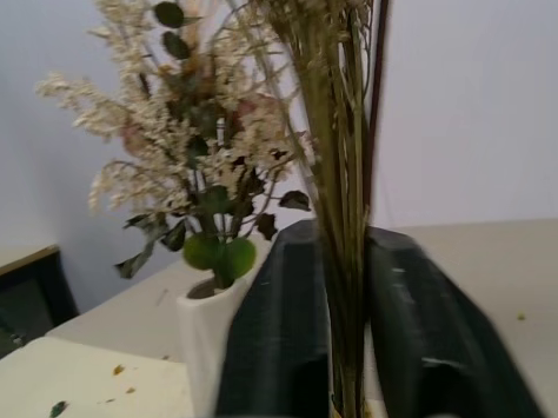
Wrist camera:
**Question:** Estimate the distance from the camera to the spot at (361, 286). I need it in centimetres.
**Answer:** About 9.1 cm

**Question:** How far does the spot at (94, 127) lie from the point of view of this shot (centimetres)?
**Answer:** About 26.9 cm

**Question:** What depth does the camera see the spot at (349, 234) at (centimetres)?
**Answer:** About 8.6 cm

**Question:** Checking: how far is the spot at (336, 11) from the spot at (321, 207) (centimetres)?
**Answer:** About 3.5 cm

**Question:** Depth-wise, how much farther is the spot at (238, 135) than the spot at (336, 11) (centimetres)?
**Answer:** About 18.6 cm

